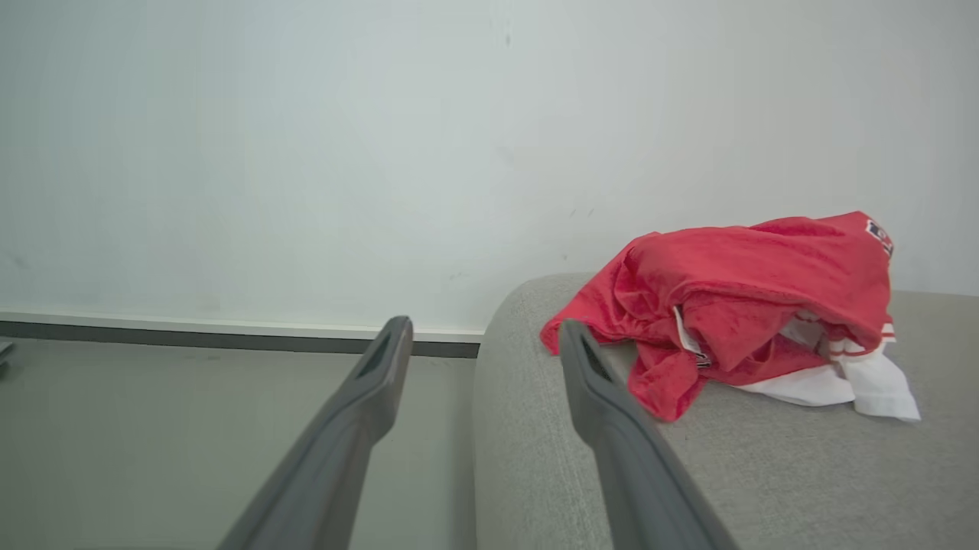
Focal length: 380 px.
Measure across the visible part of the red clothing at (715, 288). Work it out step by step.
Physical size ≈ 12.4 cm
Edges: (694, 228), (749, 383)
Apparent size = √((749 - 694)² + (383 - 228)²) = 164 px
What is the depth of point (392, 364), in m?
0.09
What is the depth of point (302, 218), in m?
0.64
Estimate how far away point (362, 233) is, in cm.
66.2
